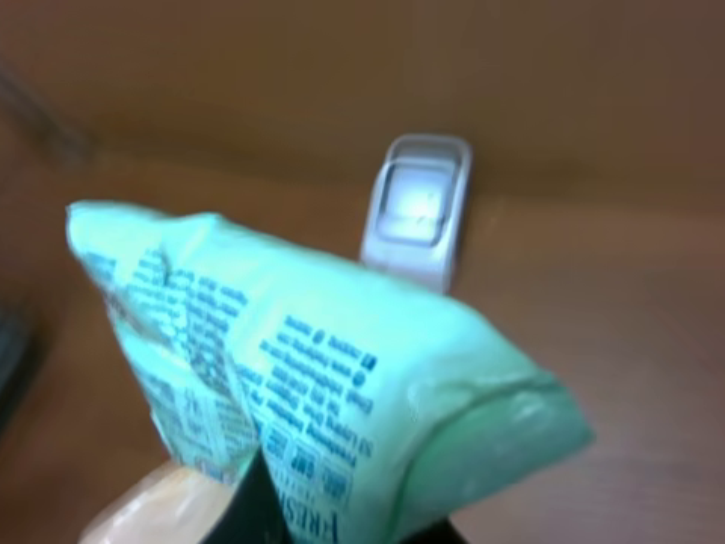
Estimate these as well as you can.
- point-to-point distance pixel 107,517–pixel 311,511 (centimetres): 54.1
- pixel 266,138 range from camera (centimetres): 64.4
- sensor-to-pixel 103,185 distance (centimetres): 75.9
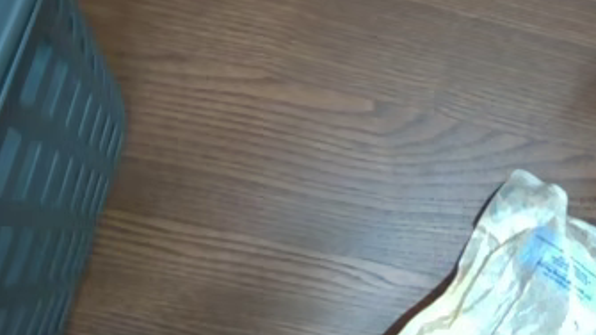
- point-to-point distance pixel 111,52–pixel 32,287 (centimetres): 20.6
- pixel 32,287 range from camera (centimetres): 31.3
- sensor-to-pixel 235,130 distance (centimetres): 44.9
